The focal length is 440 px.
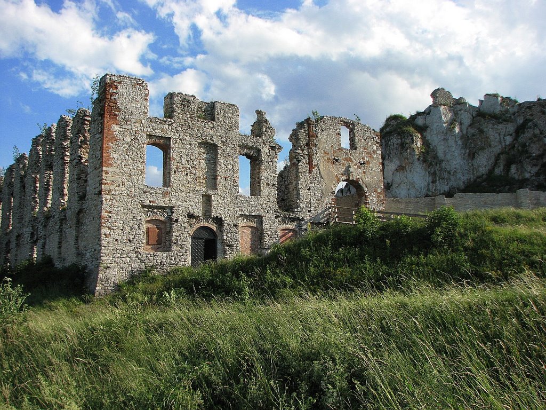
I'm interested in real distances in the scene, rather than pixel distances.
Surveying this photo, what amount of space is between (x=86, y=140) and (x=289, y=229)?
10097 mm

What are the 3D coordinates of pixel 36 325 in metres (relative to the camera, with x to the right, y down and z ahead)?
(-6.03, 3.07, 11.28)

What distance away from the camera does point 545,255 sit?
38.7 ft

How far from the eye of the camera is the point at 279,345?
7.77 m

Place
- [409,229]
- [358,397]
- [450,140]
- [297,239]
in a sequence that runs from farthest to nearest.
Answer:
[450,140] > [297,239] > [409,229] > [358,397]

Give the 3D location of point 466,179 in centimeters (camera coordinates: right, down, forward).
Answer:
(1842, -241, 4216)

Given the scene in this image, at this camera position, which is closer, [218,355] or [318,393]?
[318,393]

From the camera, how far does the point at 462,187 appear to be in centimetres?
4162

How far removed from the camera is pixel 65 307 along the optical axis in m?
14.9

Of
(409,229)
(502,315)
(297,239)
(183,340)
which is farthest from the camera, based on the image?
(297,239)

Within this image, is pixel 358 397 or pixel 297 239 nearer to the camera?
pixel 358 397

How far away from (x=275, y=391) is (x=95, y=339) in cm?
507

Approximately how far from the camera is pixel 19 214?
85.9 feet

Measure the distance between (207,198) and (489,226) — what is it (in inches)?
437

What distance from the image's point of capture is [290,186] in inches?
881

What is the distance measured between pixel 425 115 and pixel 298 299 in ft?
120

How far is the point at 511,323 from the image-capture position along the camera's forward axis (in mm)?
6844

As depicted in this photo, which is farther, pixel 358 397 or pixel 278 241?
pixel 278 241

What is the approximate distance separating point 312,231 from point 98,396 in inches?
443

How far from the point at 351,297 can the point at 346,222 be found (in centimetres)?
1075

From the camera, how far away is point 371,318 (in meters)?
8.19

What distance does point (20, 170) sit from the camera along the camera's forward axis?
1076 inches

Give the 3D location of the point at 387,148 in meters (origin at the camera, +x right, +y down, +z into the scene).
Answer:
(10.75, -5.29, 41.56)
